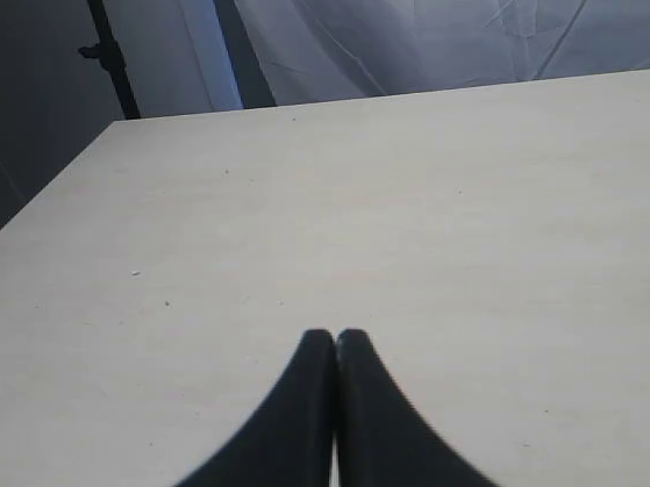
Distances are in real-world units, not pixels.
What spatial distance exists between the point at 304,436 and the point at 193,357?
0.314 m

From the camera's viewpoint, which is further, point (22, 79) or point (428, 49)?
point (22, 79)

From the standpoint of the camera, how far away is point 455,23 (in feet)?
2.519

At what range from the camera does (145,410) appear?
349 millimetres

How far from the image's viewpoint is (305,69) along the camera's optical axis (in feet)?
3.050

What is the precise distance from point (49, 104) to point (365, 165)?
2.928ft

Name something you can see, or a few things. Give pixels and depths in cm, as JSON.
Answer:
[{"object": "black stand pole", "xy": [105, 47], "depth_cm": 78.8}]

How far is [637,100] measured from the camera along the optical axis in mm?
553

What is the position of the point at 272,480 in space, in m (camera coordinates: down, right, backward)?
(0.027, -0.006, -0.067)

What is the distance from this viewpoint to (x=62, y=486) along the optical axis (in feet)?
1.041

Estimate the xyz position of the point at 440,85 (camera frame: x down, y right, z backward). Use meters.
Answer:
(-0.234, 0.170, -0.836)

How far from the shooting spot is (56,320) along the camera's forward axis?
0.433 meters

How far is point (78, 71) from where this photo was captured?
1.095 m

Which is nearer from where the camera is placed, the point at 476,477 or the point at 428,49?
the point at 476,477

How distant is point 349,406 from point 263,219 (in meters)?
0.415

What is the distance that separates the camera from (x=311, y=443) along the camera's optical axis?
0.077 metres

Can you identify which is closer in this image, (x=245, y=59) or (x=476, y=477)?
(x=476, y=477)

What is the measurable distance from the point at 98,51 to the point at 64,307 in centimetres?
47.8
